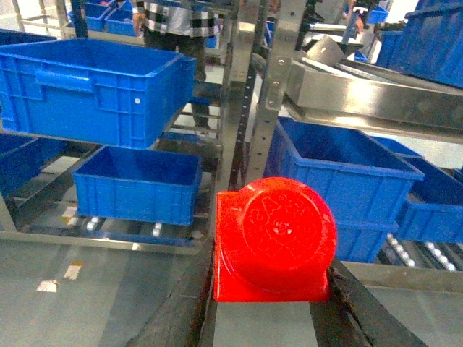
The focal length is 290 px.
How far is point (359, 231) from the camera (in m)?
0.851
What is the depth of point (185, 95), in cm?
107.3
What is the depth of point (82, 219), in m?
1.120
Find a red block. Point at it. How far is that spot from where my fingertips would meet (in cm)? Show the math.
Where the fingertips would meet: at (260, 245), depth ≈ 10.1 cm
Red block: at (275, 242), depth ≈ 6.7 cm
Ahead = object depth - fingertip depth = 6.7 - 10.1 = -3.4 cm
Right of the fingertips ≈ 0.1 cm
Down from the fingertips ≈ -0.8 cm
Total distance = √(ahead² + right² + down²) = √((-3.4)² + 0.1² + (-0.8)²) = 3.5 cm
